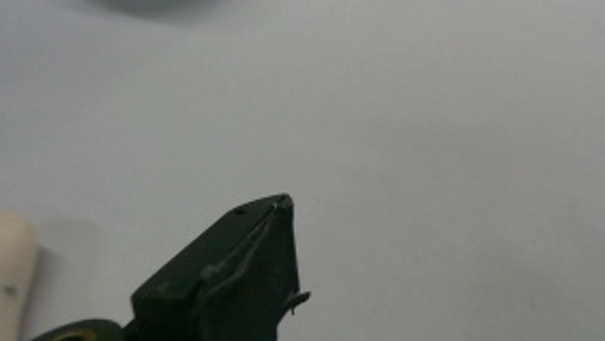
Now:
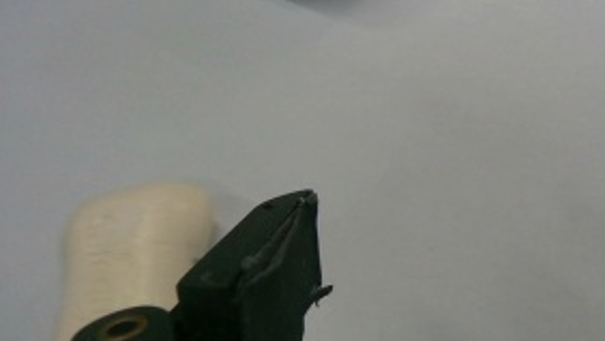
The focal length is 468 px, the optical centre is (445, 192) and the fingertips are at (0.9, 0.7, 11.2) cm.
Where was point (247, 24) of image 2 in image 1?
[88, 45]
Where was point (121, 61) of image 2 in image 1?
out of view
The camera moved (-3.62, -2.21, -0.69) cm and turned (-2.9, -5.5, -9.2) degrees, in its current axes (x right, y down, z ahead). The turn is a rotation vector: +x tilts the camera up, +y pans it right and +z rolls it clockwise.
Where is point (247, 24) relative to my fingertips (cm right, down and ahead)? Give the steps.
In image 1: (88, 45)
Lens distortion: small
Corrected for the turn = (88, 45) rotated by (2.9, 5.5, 9.2) degrees = (176, -21)
Shift in x = 176 − 247 = -71 px
Pixels from centre = 176 − 445 = -269 px
Depth = (focal length × move right − pixels from centre × move ahead) ÷ shift = (468 × (-3.62) − (-269) × (-0.69)) ÷ (-71) = (-1694.16 − 185.61) ÷ (-71) = -1879.77 ÷ (-71) = 26.5 cm
Right of the camera = (x − centre x) × depth ÷ focal length = (247 − 445) × 26.5 ÷ 468 = -11.2 cm
Down from the camera = (y − centre y) × depth ÷ focal length = (24 − 192) × 26.5 ÷ 468 = -9.5 cm
Offset = (right, down, depth) − fingertips = (-11.2, -9.5, 26.5) − (0.9, 0.7, 11.2) = (-12.1, -10.2, 15.3) cm
Between the fingers? no
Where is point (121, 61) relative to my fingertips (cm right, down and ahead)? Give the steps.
In image 1: out of view, so can't triangulate
Estimated depth ≈ 24.4 cm
Right of the camera ≈ -17.1 cm
Down from the camera ≈ -6.9 cm
Offset = (right, down, depth) − fingertips = (-17.1, -6.9, 24.4) − (0.9, 0.7, 11.2) = (-18.0, -7.6, 13.2) cm
Between the fingers? no
